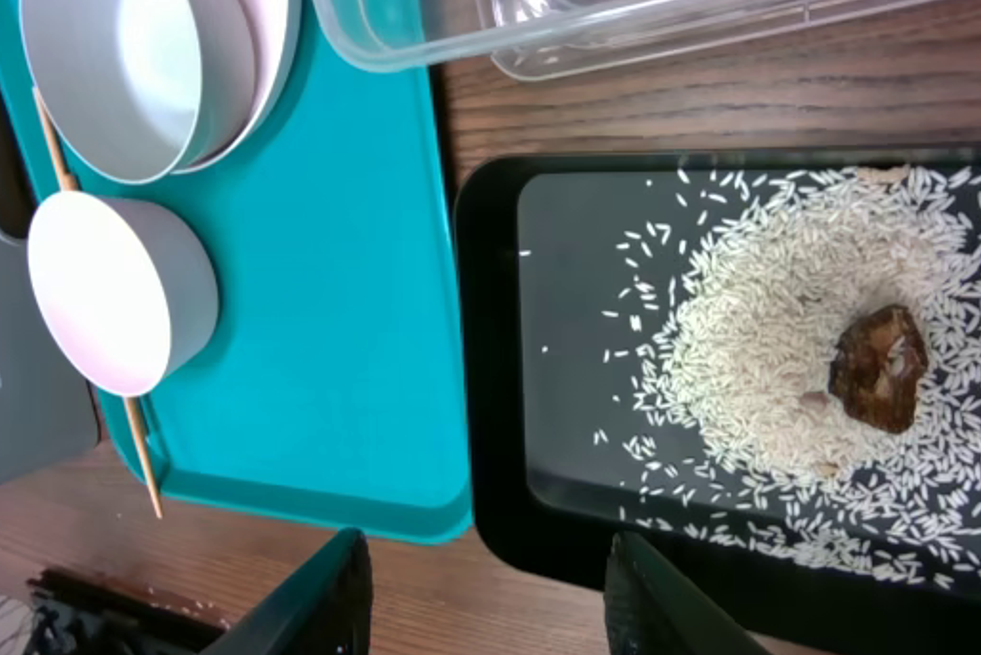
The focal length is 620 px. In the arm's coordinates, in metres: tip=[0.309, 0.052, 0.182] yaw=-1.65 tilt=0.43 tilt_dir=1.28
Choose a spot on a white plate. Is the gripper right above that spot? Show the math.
White plate: pixel (271, 50)
Where the gripper would land: (672, 285)
Offset right in the image ≈ -0.192 m
Offset up in the image ≈ 0.095 m
Image right, in the arm's axes = (cos(yaw), sin(yaw)) = (cos(-1.65), sin(-1.65)) = (-0.079, -0.997)
Image up, in the arm's axes = (-sin(yaw), cos(yaw)) = (0.997, -0.079)
Move = offset right * image right + offset up * image up = -0.192 * (-0.079, -0.997) + 0.095 * (0.997, -0.079) = (0.110, 0.184) m
New position = tip + move = (0.309, 0.052) + (0.110, 0.184) = (0.419, 0.236) m
Distance to move = sqrt(0.110^2 + 0.184^2) = 0.214 m
Lined up (within 0.02 m)? 0.214 >= 0.02, so no
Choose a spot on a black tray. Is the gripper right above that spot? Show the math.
Black tray: pixel (962, 634)
Where the gripper would land: (672, 285)
Offset right in the image ≈ 0.124 m
Offset up in the image ≈ -0.123 m
Image right, in the arm's axes = (cos(yaw), sin(yaw)) = (cos(-1.65), sin(-1.65)) = (-0.079, -0.997)
Image up, in the arm's axes = (-sin(yaw), cos(yaw)) = (0.997, -0.079)
Move = offset right * image right + offset up * image up = 0.124 * (-0.079, -0.997) + (-0.123) * (0.997, -0.079) = (-0.132, -0.114) m
New position = tip + move = (0.309, 0.052) + (-0.132, -0.114) = (0.177, -0.062) m
Distance to move = sqrt((-0.132)^2 + (-0.114)^2) = 0.174 m
Lined up (within 0.02 m)? 0.174 >= 0.02, so no
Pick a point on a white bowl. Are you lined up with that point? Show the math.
White bowl: pixel (119, 264)
Where the gripper would land: (672, 285)
Offset right in the image ≈ -0.305 m
Offset up in the image ≈ -0.014 m (measured parallel to the ground, though from here the point appears above the landing spot)
Image right, in the arm's axes = (cos(yaw), sin(yaw)) = (cos(-1.65), sin(-1.65)) = (-0.079, -0.997)
Image up, in the arm's axes = (-sin(yaw), cos(yaw)) = (0.997, -0.079)
Move = offset right * image right + offset up * image up = -0.305 * (-0.079, -0.997) + (-0.014) * (0.997, -0.079) = (0.010, 0.305) m
New position = tip + move = (0.309, 0.052) + (0.010, 0.305) = (0.319, 0.357) m
Distance to move = sqrt(0.010^2 + 0.305^2) = 0.305 m
Lined up (within 0.02 m)? 0.305 >= 0.02, so no
